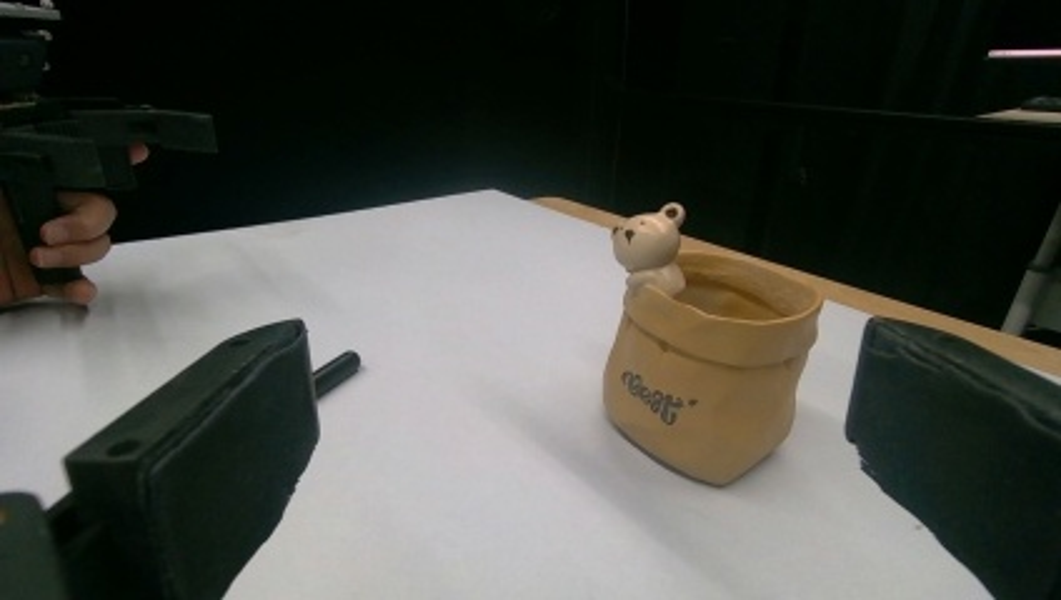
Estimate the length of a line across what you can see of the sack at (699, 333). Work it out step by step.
Actual size ≈ 10.0 cm
Opposite edges: (663, 464), (721, 257)
Size in the image = √((721 - 663)² + (464 - 257)²) = 215 px
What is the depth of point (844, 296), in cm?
45.8
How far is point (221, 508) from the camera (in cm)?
6.2
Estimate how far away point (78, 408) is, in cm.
26.5
